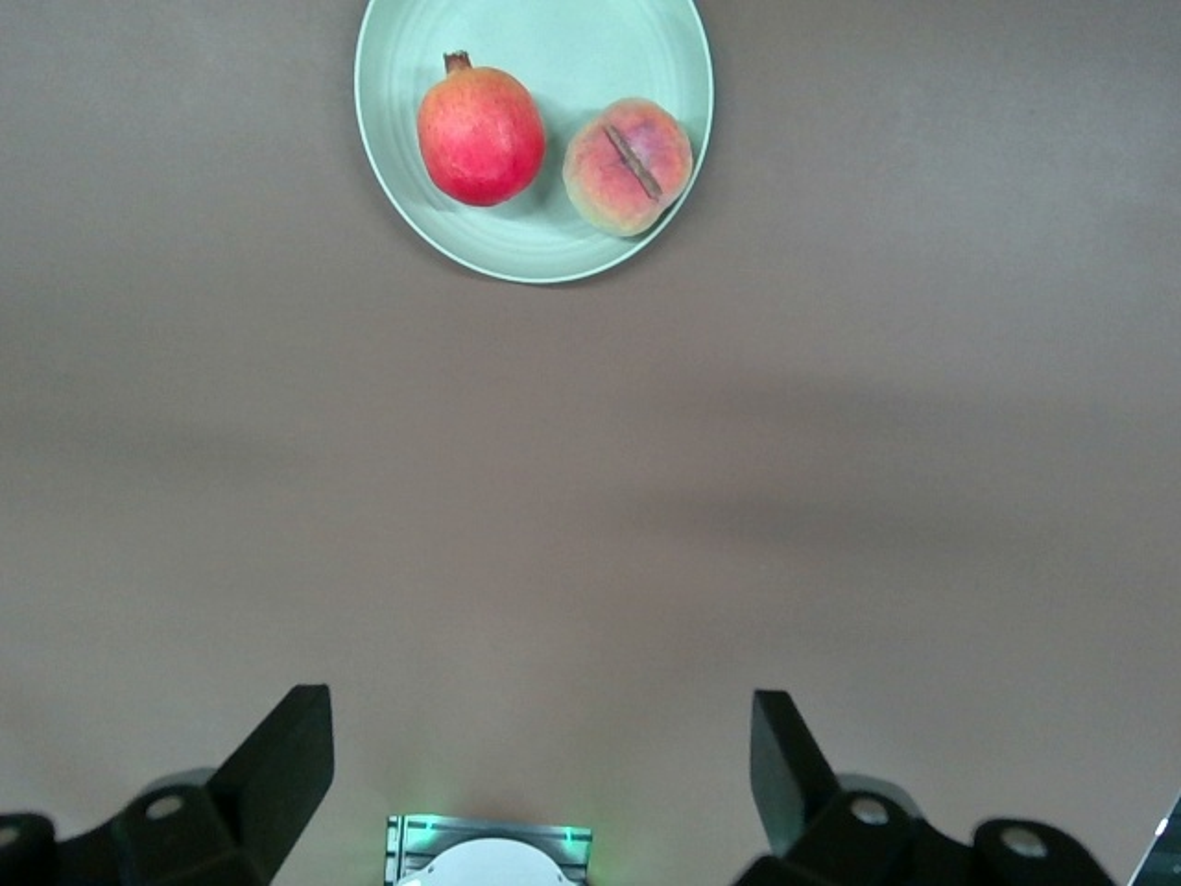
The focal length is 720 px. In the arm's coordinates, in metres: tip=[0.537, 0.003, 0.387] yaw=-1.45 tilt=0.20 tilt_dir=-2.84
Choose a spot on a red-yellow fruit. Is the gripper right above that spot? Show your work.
Red-yellow fruit: pixel (482, 133)
Where the gripper would land: (556, 368)
Gap right in the image ≈ -0.037 m
Gap up in the image ≈ 0.154 m
Image right, in the arm's axes = (cos(yaw), sin(yaw)) = (cos(-1.45), sin(-1.45)) = (0.121, -0.993)
Image up, in the arm's axes = (-sin(yaw), cos(yaw)) = (0.993, 0.121)
Move = gap right × image right + gap up × image up = -0.037 × (0.121, -0.993) + 0.154 × (0.993, 0.121) = (0.148, 0.055) m
Goal = tip + move = (0.537, 0.003) + (0.148, 0.055) = (0.685, 0.058) m
Distance to move = √(0.148² + 0.055²) = 0.158 m
Lined up (within 0.02 m)? 0.158 ≥ 0.02, so no
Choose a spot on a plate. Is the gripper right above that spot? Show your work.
Plate: pixel (584, 54)
Where the gripper would land: (556, 368)
Gap right in the image ≈ 0.024 m
Gap up in the image ≈ 0.209 m
Image right, in the arm's axes = (cos(yaw), sin(yaw)) = (cos(-1.45), sin(-1.45)) = (0.121, -0.993)
Image up, in the arm's axes = (-sin(yaw), cos(yaw)) = (0.993, 0.121)
Move = gap right × image right + gap up × image up = 0.024 × (0.121, -0.993) + 0.209 × (0.993, 0.121) = (0.210, 0.001) m
Goal = tip + move = (0.537, 0.003) + (0.210, 0.001) = (0.747, 0.004) m
Distance to move = √(0.210² + 0.001²) = 0.210 m
Lined up (within 0.02 m)? 0.210 ≥ 0.02, so no
